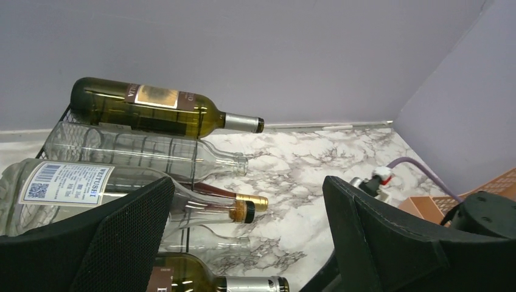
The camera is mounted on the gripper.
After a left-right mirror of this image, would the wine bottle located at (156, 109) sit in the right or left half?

right

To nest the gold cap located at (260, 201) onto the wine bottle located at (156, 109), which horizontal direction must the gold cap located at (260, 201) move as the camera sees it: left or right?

left

